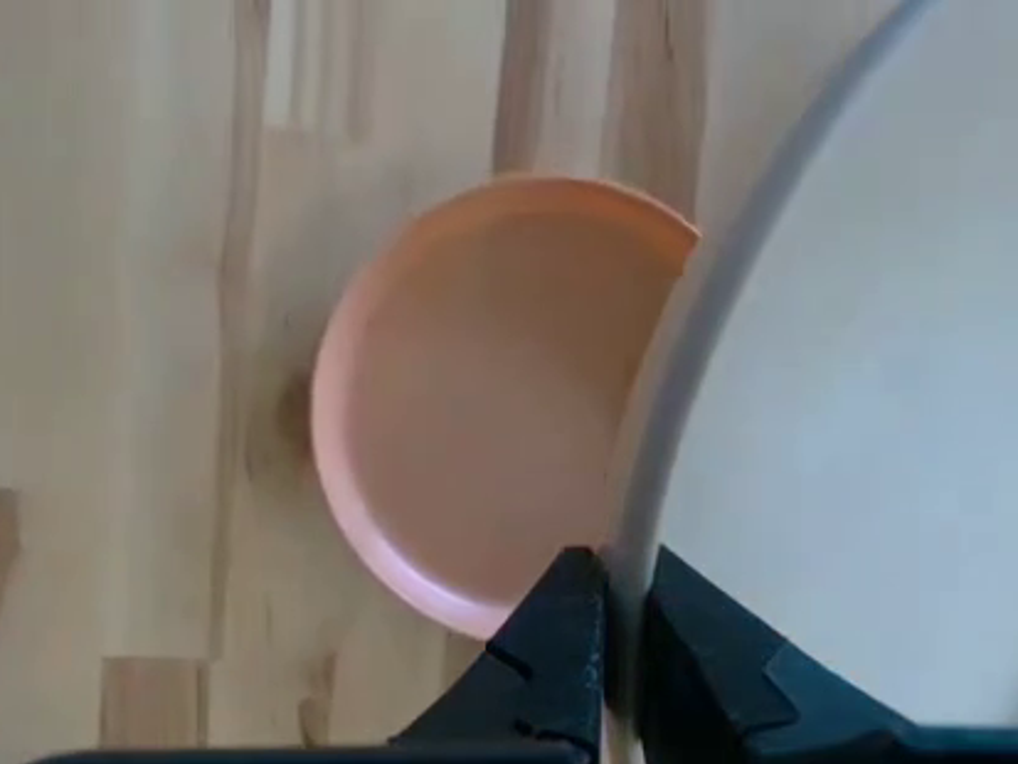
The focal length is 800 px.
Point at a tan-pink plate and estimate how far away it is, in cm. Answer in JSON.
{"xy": [479, 398], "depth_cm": 32.9}
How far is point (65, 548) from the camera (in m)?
0.302
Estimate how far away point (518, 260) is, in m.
0.326
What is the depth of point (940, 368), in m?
0.130
